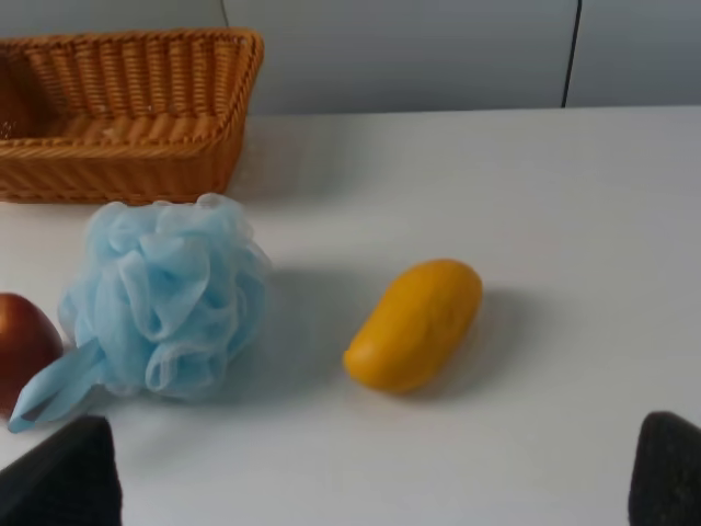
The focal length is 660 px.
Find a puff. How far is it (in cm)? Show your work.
Pixel: (165, 297)
Edges: (63, 292), (232, 360)
Apparent span = sqrt((232 - 63)^2 + (360 - 292)^2) = 182 px
Real span: about 12.0 cm
Distance from the camera = focal length * real span / apparent span = 660 * 12.0 / 182 = 43.5 cm
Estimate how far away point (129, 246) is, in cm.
43.4
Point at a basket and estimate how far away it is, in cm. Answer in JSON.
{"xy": [122, 152], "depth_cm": 52.9}
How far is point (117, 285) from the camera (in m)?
0.407
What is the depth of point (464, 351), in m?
0.470
